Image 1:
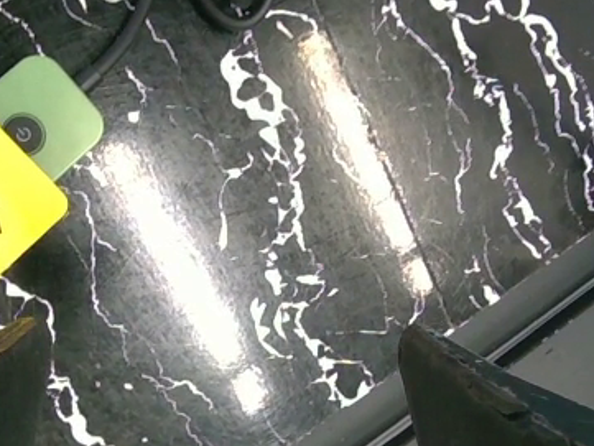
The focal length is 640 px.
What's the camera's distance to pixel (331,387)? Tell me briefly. It's 36.0 centimetres away.
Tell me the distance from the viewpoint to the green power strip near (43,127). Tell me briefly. That's 26.1 centimetres.
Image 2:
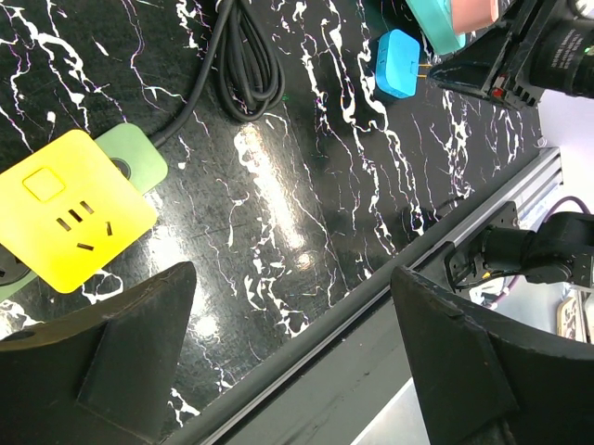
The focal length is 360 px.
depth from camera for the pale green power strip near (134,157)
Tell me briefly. The depth is 24.1 centimetres.
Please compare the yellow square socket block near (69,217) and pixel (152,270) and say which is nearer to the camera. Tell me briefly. Looks like the yellow square socket block near (69,217).
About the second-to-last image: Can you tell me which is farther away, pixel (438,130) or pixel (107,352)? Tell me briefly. pixel (438,130)
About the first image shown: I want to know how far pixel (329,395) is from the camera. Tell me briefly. Roughly 36.0 centimetres.
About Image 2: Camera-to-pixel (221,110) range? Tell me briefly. 30.3 centimetres from the camera.
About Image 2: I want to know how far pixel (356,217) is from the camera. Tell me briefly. About 40.0 centimetres from the camera.
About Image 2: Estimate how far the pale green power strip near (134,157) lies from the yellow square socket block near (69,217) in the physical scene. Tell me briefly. Roughly 8.3 centimetres.
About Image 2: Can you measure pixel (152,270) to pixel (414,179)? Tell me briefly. approx 32.4 centimetres
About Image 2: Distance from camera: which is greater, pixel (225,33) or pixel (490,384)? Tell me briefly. Pixel (225,33) is the farther one.
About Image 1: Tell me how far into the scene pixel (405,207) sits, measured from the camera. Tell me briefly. 37.2 centimetres or so.
